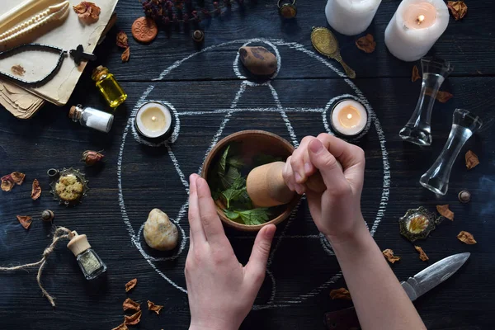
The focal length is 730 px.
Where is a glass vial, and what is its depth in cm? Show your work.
Location: (86, 256)
Opposite edges: (72, 232), (98, 275)
Span in the image = sqrt((98 - 72)**2 + (275 - 232)**2) = 50 px
True span ~ 5.7 cm
Depth = focal length * true span / span in the image = 730 * 5.7 / 50 = 83.2 cm
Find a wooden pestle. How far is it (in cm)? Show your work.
Location: (275, 185)
Opposite edges: (246, 186), (324, 183)
Span in the image = sqrt((324 - 246)**2 + (186 - 183)**2) = 78 px
True span ~ 8.2 cm
Depth = focal length * true span / span in the image = 730 * 8.2 / 78 = 76.7 cm
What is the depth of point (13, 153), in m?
0.852
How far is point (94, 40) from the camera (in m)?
0.842
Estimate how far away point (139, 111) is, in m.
0.843
